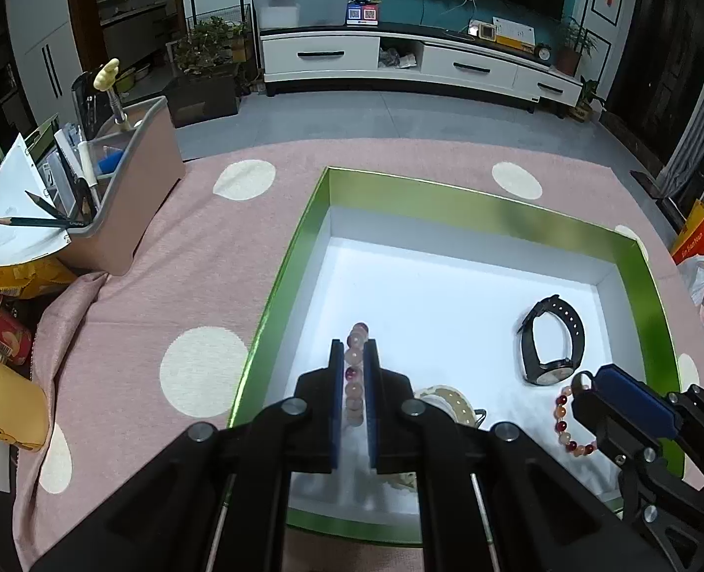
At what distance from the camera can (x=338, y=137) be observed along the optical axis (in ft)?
3.78

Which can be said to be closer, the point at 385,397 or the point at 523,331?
the point at 385,397

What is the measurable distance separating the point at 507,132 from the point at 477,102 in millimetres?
363

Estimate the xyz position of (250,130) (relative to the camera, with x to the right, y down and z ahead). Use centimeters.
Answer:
(-45.7, -69.6, 118.4)

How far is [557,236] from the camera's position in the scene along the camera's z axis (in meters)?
0.20

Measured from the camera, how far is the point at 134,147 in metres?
0.21

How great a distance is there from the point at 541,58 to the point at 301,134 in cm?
165.9

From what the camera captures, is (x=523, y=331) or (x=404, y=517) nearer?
(x=404, y=517)

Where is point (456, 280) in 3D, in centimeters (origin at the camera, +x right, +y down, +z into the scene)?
(8.4, -0.4, 23.3)

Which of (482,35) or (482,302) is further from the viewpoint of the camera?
(482,35)

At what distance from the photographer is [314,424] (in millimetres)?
77

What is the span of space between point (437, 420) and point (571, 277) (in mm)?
243

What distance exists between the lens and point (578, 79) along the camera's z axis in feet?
4.34

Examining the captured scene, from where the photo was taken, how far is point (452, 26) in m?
1.27

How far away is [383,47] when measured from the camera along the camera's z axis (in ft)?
4.12

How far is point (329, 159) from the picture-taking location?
31.2 centimetres

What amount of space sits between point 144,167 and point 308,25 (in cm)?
143.6
